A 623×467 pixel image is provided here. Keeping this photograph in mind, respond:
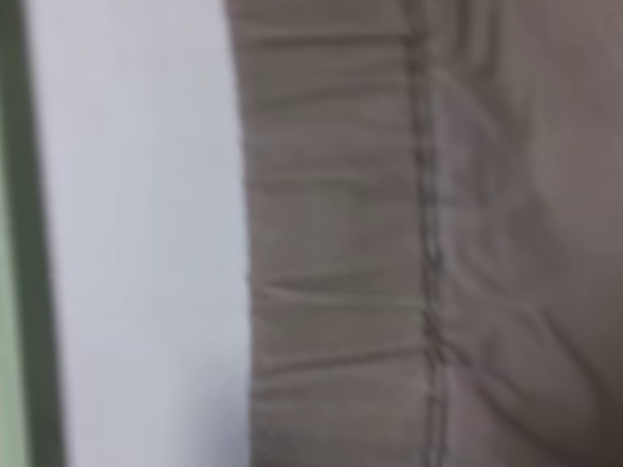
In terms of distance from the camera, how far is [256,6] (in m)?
0.195

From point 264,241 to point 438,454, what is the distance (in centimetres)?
6.0

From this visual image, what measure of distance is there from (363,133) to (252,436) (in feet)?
0.250

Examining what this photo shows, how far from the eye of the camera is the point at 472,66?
20.2 cm

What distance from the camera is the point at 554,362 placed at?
0.199 m

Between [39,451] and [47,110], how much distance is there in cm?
8.4

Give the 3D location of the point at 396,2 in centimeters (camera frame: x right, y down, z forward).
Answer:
(1.8, -5.0, 19.8)

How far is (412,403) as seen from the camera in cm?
20.0

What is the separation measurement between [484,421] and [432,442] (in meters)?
0.012

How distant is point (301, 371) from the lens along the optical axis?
205 millimetres

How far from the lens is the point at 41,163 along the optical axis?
221 mm

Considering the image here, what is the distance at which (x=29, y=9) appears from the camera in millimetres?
221

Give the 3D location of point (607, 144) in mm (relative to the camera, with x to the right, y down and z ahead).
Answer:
(64, -19, 202)

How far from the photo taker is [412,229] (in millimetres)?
196

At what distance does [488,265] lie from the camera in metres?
0.199

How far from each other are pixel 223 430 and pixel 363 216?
0.232ft

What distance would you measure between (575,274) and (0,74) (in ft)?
0.464

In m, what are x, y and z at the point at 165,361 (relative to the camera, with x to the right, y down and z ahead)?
(-0.037, 0.032, 0.226)
